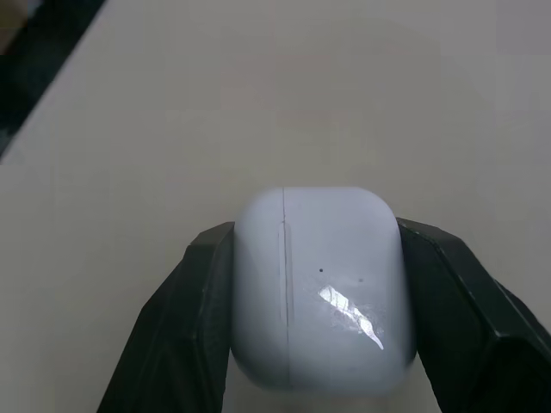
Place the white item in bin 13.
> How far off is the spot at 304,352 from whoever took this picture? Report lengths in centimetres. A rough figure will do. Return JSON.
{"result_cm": 7}
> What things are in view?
A glossy white rounded object, dark gripper fingers, a pale surface
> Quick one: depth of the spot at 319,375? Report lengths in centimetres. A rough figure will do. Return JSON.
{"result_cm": 7}
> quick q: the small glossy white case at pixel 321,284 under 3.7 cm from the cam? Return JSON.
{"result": false}
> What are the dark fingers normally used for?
They are used for gripping and holding objects.
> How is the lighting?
Rather dim
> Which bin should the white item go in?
Bin 13
